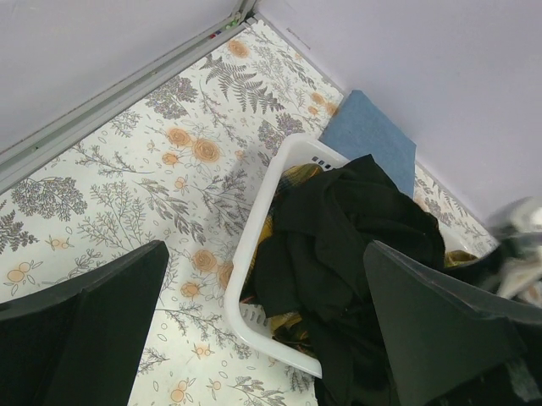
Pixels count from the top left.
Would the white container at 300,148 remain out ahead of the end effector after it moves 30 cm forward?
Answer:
No.
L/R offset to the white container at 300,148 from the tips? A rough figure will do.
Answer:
4 cm to the right.
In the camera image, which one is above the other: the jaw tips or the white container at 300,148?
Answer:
The white container at 300,148.
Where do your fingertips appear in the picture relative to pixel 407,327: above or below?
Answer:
Above.
